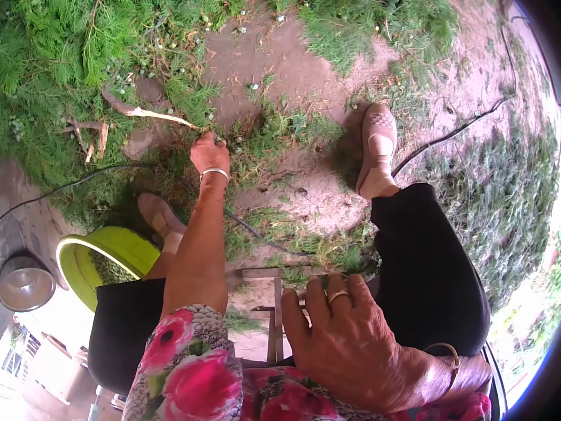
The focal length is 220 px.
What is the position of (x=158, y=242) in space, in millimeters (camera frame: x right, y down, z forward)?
(-373, 103, 586)

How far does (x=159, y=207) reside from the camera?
49.5 cm

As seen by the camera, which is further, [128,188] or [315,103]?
[128,188]

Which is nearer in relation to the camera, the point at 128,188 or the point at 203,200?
the point at 203,200

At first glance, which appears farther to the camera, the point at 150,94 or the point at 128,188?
the point at 128,188

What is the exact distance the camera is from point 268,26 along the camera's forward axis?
34.3 cm

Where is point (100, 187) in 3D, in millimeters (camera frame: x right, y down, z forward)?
(-538, -65, 483)

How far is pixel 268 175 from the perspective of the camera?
50.7cm

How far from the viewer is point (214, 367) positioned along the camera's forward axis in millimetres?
152

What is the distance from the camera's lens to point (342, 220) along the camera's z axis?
1.897 ft

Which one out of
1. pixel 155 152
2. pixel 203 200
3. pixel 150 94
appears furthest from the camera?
pixel 155 152

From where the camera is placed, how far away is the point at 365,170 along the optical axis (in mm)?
458

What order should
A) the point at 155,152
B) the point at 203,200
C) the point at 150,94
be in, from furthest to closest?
the point at 155,152
the point at 150,94
the point at 203,200

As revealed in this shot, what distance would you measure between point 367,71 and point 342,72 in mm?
65

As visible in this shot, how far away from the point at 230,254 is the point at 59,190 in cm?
64.0

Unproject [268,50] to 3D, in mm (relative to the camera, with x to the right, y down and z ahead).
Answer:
(-13, -344, 372)

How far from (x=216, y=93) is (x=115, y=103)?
8.96 inches

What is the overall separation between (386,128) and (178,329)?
1.681 feet

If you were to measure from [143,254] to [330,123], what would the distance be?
0.577 metres

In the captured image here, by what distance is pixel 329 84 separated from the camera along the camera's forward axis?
0.414m

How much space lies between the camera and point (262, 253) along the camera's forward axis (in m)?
0.612

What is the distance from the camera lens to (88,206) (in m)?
0.507

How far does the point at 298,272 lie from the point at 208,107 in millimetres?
504
